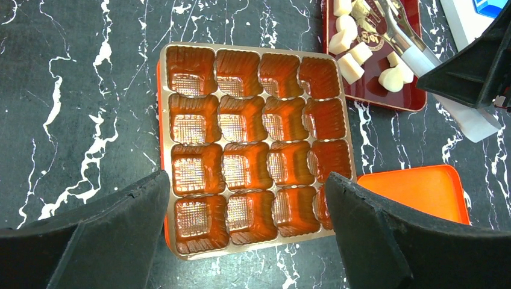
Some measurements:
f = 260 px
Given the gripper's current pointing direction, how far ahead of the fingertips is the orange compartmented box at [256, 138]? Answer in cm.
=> Still 9.5 centimetres.
